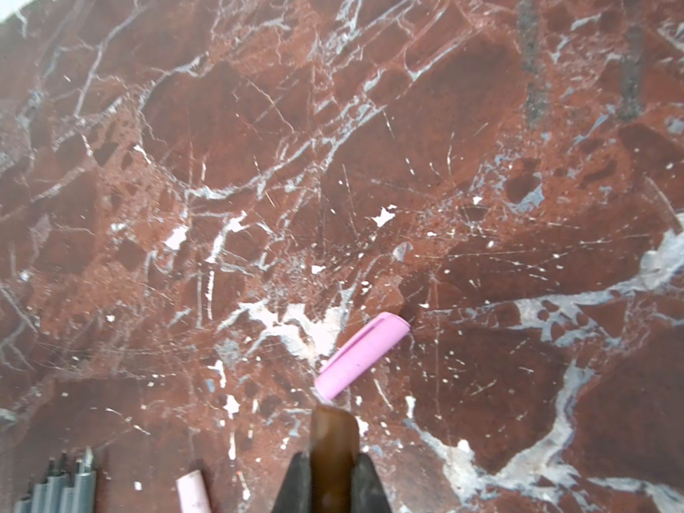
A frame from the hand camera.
[INFO] which farther the dark brown pen cap located at x=333, y=438 vs the pink cap located at x=361, y=356: The pink cap
[INFO] which farther point x=564, y=446 vs point x=639, y=29: Point x=639, y=29
[INFO] which farther point x=92, y=505 vs point x=500, y=419: Point x=92, y=505
